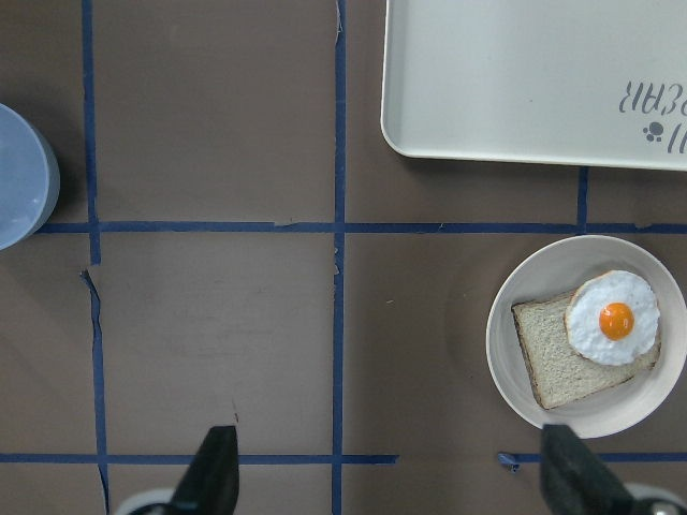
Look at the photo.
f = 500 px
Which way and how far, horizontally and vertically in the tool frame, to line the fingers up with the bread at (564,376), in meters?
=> 0.198 meters to the right, 0.093 meters down
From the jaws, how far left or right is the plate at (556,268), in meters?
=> 0.191 meters to the right
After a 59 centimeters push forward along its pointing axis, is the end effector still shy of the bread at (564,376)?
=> No
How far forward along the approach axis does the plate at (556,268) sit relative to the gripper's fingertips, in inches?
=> 13.1 inches
